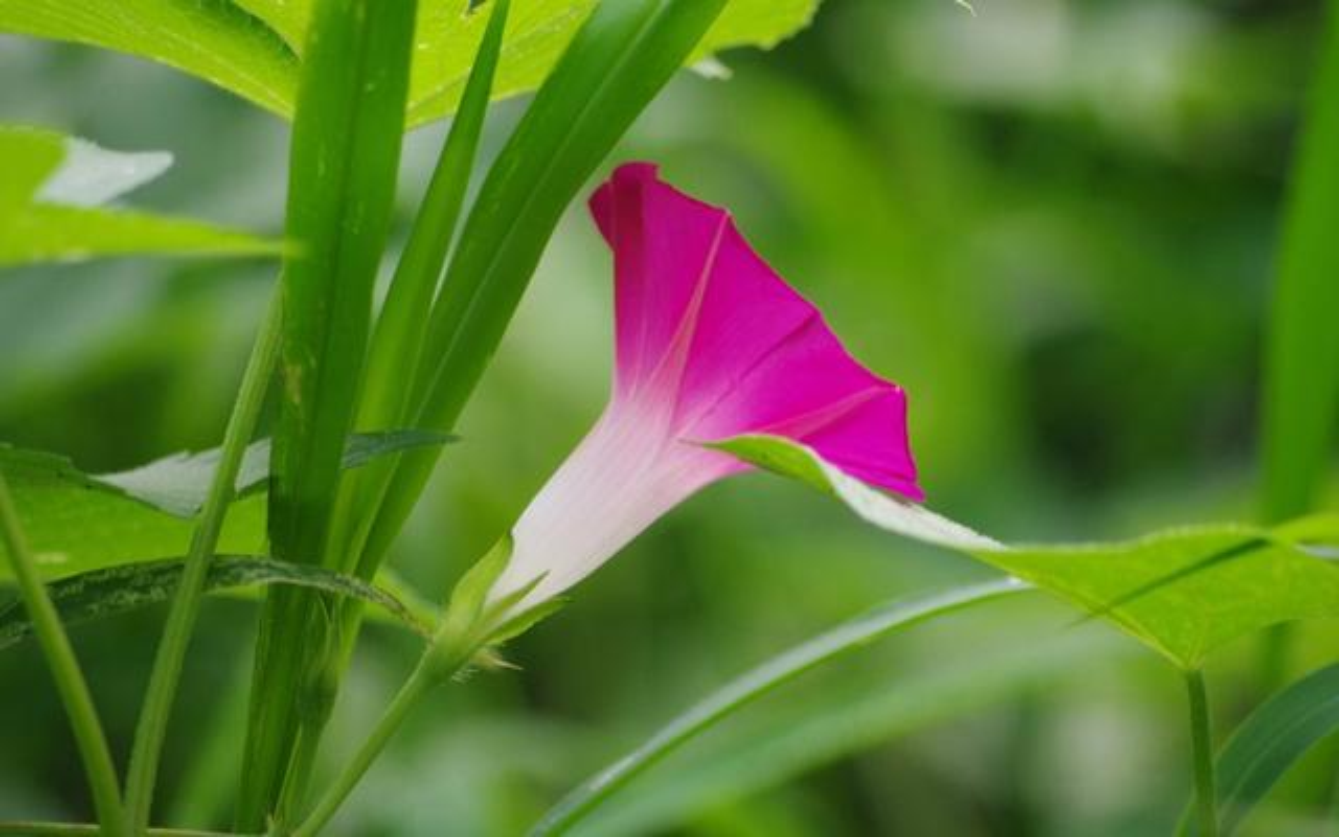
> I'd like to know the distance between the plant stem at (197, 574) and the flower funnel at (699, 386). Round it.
I'd say 8cm.
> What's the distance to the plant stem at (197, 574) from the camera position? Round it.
It's roughly 35cm from the lens.
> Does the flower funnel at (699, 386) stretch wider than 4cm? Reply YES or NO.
YES
